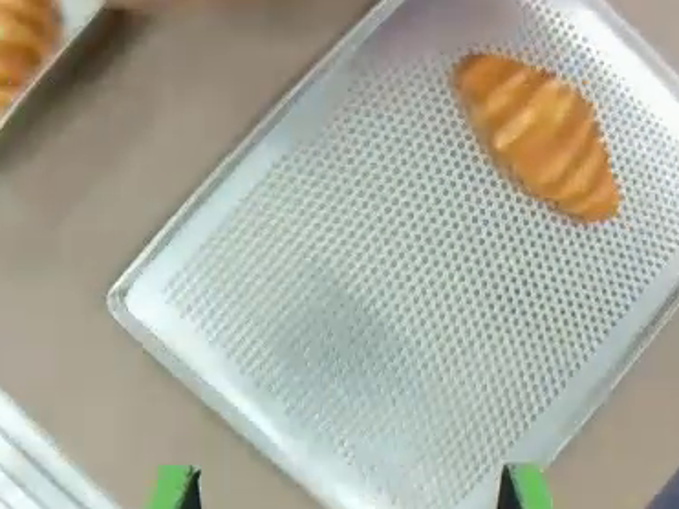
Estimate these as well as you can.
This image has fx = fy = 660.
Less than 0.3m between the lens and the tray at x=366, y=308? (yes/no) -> no
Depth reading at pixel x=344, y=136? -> Pixel x=344, y=136 sits about 0.456m away.
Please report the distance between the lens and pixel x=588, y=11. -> 0.465m or so.
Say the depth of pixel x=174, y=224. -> It's roughly 0.447m from the lens.
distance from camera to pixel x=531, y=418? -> Depth: 0.449m.
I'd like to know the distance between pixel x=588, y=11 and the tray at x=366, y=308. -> The distance is about 0.284m.
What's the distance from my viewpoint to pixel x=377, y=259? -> I'd estimate 0.453m.
